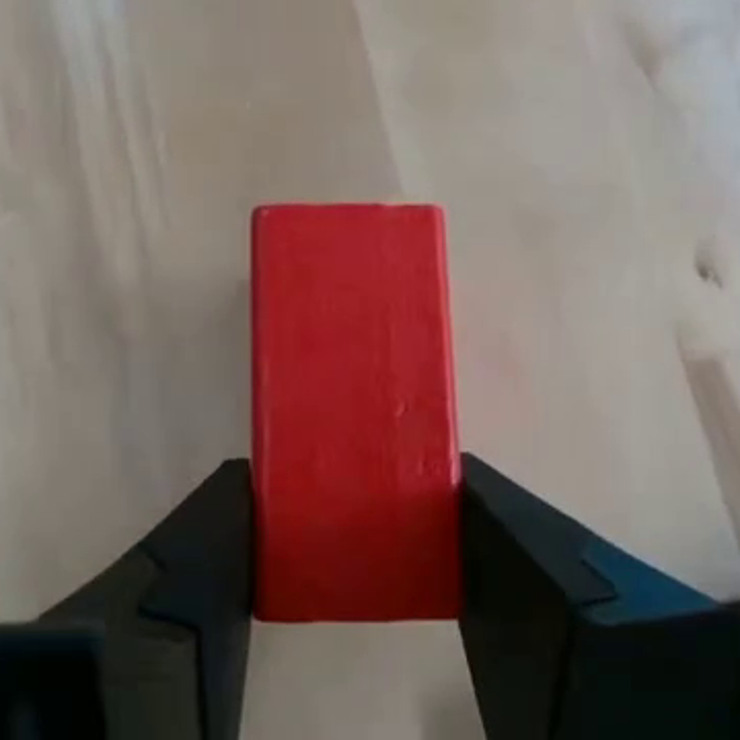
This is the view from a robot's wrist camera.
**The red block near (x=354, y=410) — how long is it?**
Around 5.9 cm.

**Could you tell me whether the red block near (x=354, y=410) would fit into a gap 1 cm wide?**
No.

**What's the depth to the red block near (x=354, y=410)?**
Around 9.5 cm.

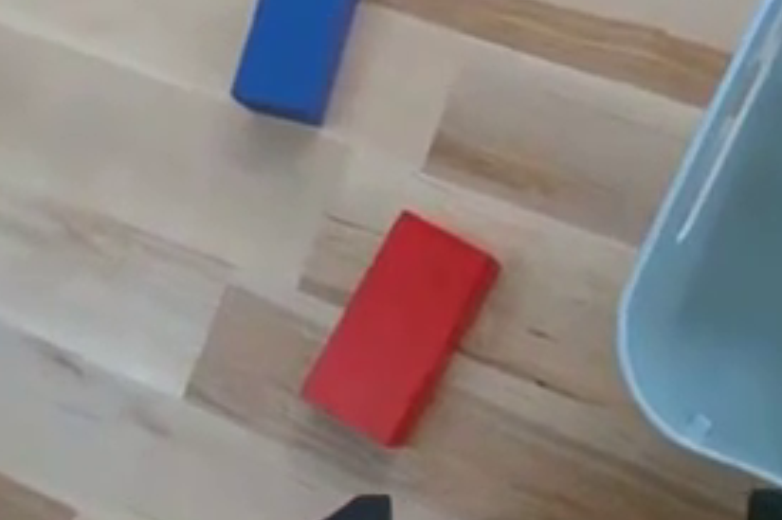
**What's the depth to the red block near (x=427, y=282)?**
Around 25.7 cm.

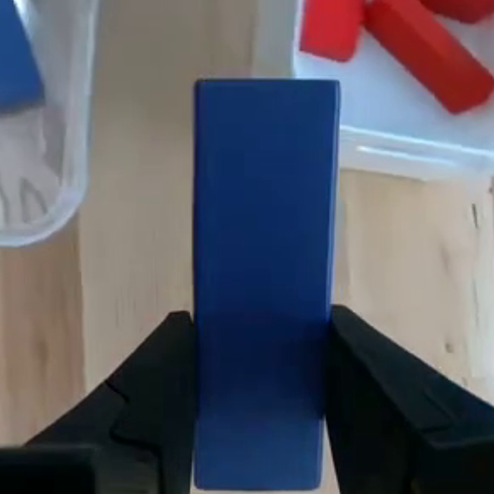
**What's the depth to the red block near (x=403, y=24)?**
Around 27.0 cm.

